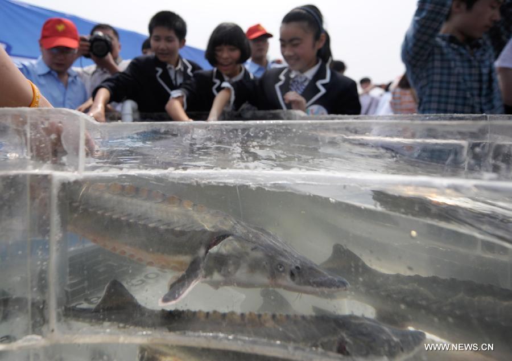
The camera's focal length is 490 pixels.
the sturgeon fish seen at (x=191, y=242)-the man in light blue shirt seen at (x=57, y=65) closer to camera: the sturgeon fish
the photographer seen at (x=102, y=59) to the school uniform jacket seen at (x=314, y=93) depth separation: 0.41 m
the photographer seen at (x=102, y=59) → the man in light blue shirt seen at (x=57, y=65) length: 0.23 m
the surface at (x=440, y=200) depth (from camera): 1.25 m
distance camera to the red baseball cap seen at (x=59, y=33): 2.50 m
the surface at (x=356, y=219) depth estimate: 1.30 m
